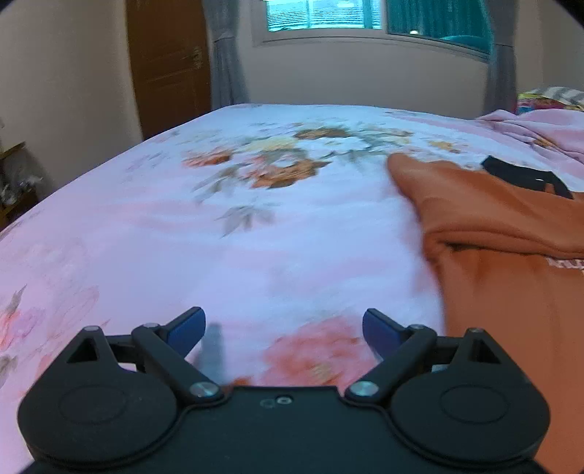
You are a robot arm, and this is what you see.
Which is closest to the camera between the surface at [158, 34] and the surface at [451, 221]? The surface at [451, 221]
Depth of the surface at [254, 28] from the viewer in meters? 1.37 metres
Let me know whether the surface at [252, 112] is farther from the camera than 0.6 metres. Yes
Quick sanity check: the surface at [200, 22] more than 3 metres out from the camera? No
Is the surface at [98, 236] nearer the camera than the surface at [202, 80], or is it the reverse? The surface at [98, 236]
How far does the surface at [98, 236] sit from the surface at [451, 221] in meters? 0.35 metres
